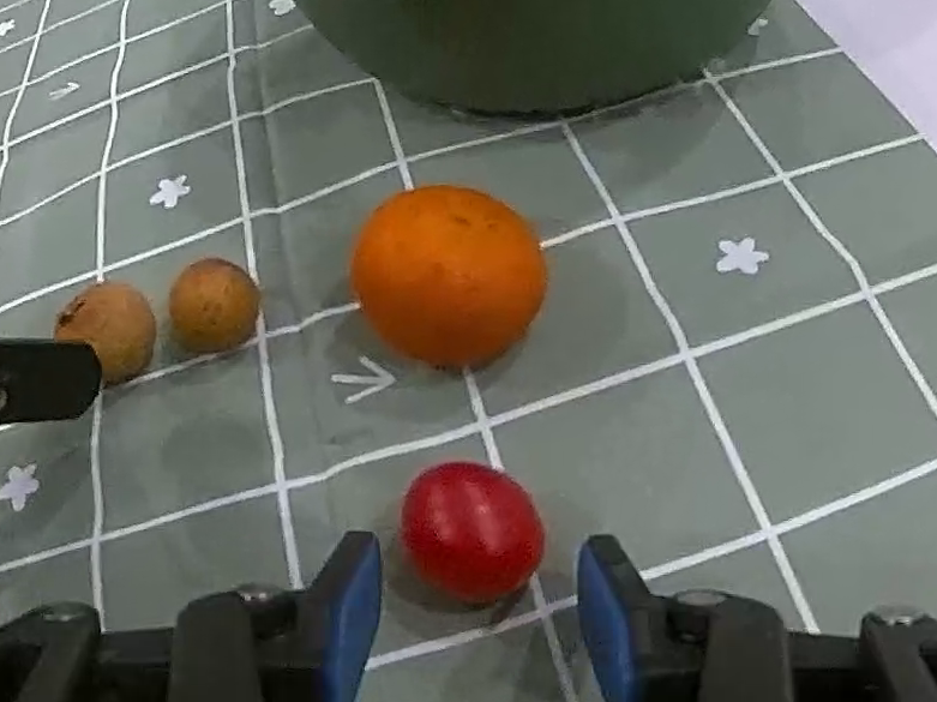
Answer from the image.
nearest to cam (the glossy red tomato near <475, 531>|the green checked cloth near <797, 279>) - The glossy red tomato
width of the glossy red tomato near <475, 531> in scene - 29 mm
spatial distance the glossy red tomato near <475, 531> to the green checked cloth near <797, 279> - 105 mm
